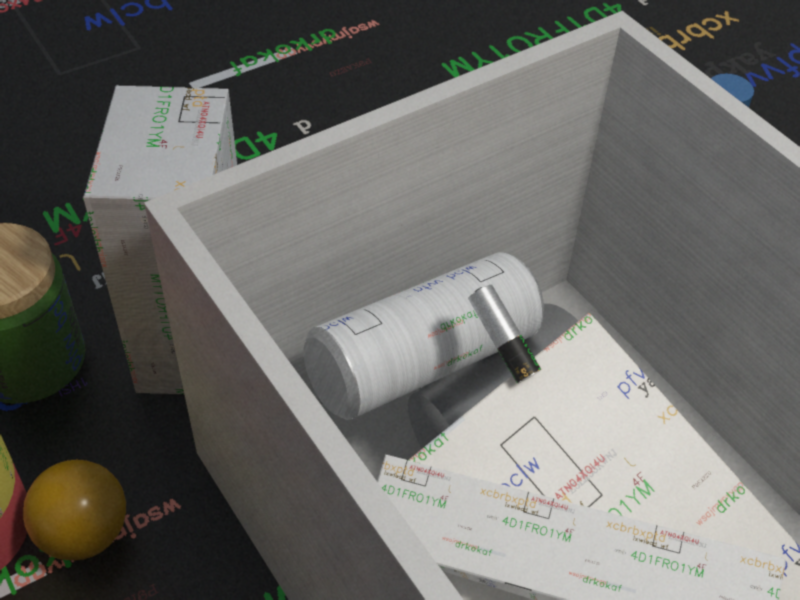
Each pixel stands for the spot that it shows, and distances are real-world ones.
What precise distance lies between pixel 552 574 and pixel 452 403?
0.153 m

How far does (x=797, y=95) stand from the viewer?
937mm

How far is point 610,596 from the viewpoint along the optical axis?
1.589 feet

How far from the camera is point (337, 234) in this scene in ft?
1.978

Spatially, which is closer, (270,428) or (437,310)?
(270,428)

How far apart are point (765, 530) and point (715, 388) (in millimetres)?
162

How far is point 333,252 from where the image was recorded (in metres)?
0.612

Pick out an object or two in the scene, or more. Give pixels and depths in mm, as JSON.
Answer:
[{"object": "ball", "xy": [74, 510], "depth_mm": 602}, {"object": "battery", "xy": [504, 333], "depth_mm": 543}]

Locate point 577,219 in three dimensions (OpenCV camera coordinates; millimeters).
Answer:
(120, -54, 740)

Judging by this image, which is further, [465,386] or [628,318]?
[628,318]

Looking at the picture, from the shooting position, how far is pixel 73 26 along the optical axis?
3.195 ft

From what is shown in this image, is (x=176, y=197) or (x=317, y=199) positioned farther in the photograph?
(x=317, y=199)

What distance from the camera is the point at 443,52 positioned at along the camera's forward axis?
0.963 meters

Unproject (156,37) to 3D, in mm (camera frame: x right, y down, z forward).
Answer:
(-215, -232, 967)

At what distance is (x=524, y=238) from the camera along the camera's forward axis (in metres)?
0.717

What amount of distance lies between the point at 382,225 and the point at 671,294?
19.6cm

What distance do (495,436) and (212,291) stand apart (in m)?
0.158

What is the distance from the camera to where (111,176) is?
592mm
